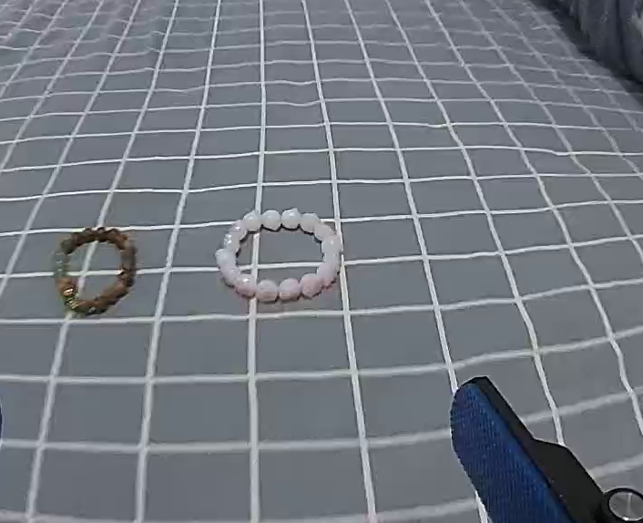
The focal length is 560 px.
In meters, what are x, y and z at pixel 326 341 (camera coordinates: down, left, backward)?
(0.041, -0.003, -0.286)

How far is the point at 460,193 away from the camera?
37.3 cm

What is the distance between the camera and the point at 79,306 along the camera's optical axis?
0.282m

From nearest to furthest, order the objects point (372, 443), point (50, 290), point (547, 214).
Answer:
point (372, 443) → point (50, 290) → point (547, 214)

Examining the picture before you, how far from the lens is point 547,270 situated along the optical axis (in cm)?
32.2

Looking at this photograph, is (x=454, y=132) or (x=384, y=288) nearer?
(x=384, y=288)

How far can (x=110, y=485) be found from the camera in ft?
0.728

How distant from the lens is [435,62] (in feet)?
1.690

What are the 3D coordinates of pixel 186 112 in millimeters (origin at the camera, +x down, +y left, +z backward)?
(-121, 108, -434)

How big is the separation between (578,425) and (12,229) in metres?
0.355

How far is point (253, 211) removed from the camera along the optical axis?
34.1 centimetres

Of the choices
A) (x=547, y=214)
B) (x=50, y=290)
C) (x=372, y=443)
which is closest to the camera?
(x=372, y=443)

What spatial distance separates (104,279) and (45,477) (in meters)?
0.123

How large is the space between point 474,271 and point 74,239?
0.789 feet

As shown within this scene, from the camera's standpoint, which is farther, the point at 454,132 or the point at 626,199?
the point at 454,132

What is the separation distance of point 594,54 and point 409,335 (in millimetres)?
486

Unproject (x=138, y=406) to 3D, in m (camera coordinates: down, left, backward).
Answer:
(0.070, 0.085, -0.250)

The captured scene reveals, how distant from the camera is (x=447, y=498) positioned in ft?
0.760

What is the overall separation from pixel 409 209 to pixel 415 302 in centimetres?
7.7

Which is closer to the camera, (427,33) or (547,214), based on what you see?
(547,214)

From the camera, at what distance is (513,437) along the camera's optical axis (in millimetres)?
95

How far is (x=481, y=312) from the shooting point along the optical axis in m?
0.302

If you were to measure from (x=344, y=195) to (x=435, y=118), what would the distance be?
13.0 centimetres
